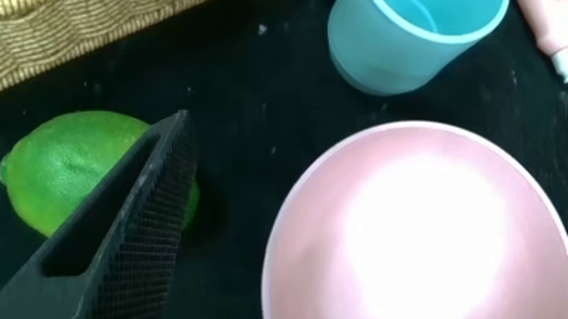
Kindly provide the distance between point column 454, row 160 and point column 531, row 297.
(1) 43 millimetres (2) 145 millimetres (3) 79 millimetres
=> (3)
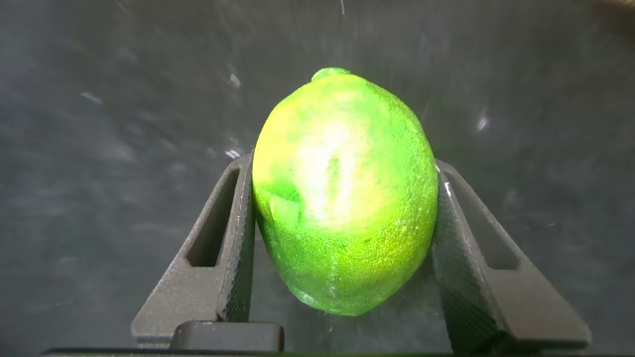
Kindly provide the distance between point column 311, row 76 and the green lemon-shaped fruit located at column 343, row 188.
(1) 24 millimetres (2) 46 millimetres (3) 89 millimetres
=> (3)
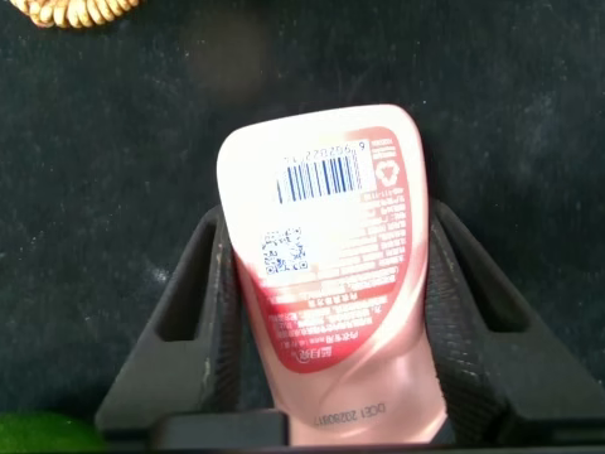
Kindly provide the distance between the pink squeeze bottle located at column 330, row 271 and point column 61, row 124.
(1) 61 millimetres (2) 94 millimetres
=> (2)
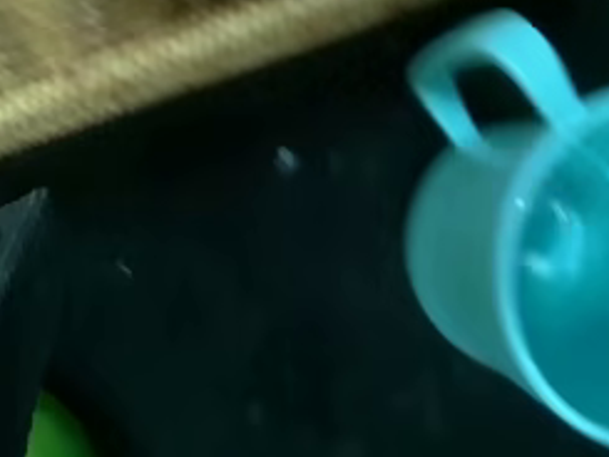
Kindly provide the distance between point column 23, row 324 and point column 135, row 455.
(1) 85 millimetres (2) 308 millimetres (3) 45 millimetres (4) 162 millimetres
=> (4)
